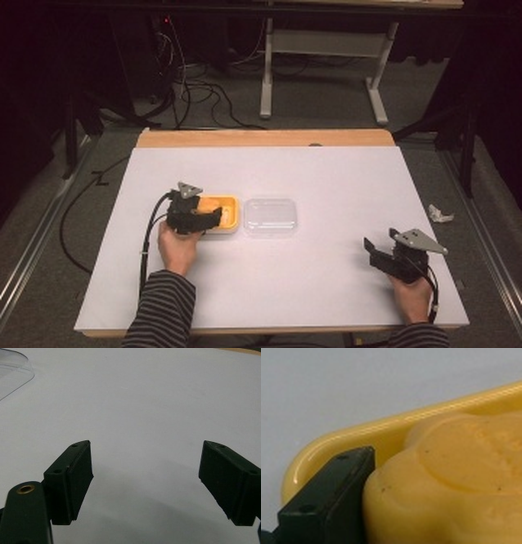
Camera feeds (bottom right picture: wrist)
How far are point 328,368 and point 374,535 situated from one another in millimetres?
136

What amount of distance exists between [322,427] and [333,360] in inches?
1.71

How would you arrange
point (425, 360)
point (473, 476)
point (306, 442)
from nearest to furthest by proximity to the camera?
point (473, 476)
point (306, 442)
point (425, 360)

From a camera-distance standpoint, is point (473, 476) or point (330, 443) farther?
point (330, 443)

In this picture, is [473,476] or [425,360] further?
[425,360]

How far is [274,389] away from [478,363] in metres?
0.106

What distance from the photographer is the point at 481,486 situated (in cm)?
6.8

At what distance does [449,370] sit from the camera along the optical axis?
188 millimetres

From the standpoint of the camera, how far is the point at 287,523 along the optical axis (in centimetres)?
6.9

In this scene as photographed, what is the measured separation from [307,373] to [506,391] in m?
0.109

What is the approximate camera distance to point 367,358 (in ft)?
0.648

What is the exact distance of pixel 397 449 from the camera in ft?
0.436

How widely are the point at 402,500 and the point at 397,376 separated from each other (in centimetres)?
12.6

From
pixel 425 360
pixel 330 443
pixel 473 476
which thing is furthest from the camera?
pixel 425 360

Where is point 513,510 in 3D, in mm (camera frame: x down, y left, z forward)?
(12, -22, 63)

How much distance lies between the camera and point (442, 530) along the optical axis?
0.067 meters

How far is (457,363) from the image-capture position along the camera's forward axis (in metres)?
0.190

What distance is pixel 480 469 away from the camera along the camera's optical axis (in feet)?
0.233

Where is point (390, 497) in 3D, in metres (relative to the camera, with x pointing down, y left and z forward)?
(0.011, 0.000, 0.074)

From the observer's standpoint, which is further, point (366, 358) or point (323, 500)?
point (366, 358)

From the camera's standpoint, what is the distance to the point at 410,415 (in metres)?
0.129

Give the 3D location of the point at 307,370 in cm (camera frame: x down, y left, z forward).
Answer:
(-4.0, 4.3, 19.7)
